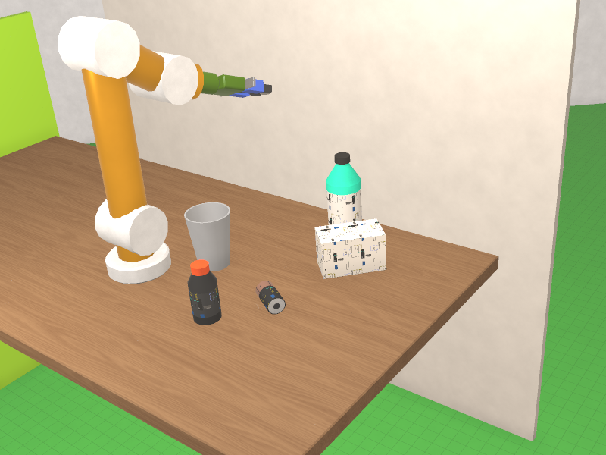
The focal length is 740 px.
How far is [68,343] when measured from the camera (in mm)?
1227

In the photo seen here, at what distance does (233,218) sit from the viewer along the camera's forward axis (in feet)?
5.216

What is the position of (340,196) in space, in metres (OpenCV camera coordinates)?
(0.072, -0.060, 1.423)

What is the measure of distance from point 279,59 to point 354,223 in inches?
25.71

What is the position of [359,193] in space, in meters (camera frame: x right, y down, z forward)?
(0.109, -0.065, 1.439)

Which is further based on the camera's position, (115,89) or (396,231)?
(396,231)

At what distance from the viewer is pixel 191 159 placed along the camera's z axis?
7.309 feet

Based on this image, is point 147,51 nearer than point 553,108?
Yes

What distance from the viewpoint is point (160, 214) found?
1.370 metres

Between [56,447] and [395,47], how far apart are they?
1.336 metres

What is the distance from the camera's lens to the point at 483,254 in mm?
1388

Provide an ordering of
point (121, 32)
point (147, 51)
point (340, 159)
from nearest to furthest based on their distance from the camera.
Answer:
point (121, 32) → point (147, 51) → point (340, 159)

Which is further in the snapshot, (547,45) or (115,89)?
(547,45)

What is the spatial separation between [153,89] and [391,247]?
1.763 ft

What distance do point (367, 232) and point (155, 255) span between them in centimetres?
40.1

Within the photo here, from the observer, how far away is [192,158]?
222.1cm

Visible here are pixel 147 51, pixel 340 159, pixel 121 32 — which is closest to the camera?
pixel 121 32

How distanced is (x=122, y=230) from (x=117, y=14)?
1.061 metres

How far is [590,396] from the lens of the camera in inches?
78.51

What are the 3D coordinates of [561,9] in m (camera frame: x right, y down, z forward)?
(0.482, -0.406, 1.386)

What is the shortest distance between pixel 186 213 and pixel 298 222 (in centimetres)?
27.0

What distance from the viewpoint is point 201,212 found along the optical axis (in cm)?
141.3

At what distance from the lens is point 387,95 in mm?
1704
